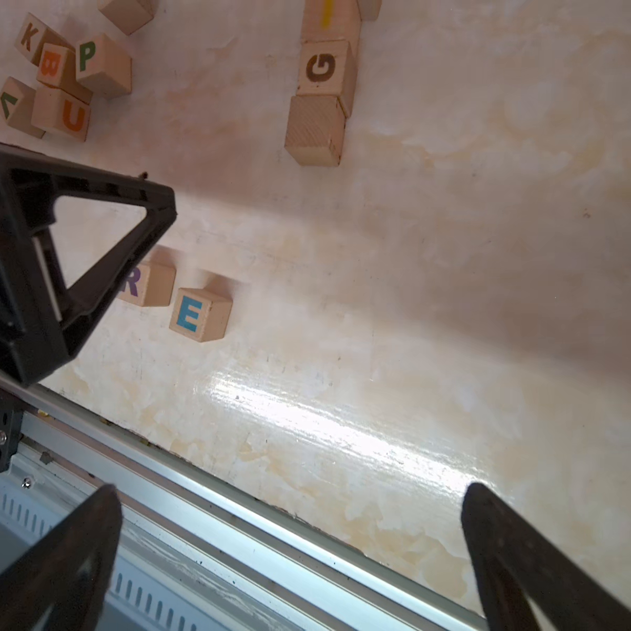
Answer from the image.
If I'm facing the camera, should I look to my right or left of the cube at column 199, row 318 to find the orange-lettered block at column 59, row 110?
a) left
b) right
b
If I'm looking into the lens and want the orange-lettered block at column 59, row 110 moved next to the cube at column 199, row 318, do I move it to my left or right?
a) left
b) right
a
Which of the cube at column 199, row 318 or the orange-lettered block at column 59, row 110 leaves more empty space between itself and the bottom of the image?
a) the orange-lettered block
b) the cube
a
